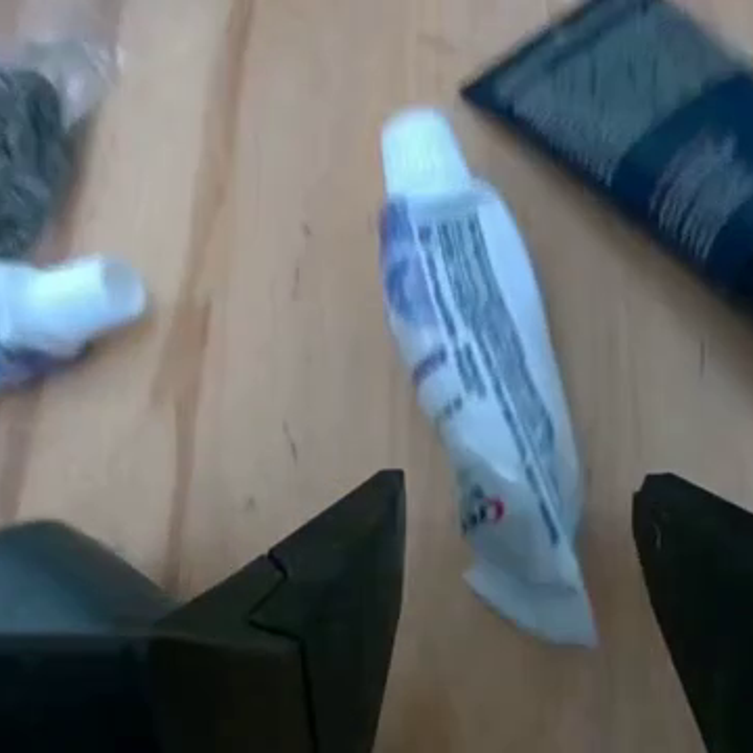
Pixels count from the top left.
how much do i slide the jaws over and up or down so they're lined up on the dark blue tube near (733, 178)
No need to be exact. If it isn't there, say "can't see it".
Answer: 3 cm to the right and 5 cm up in the end effector's frame.
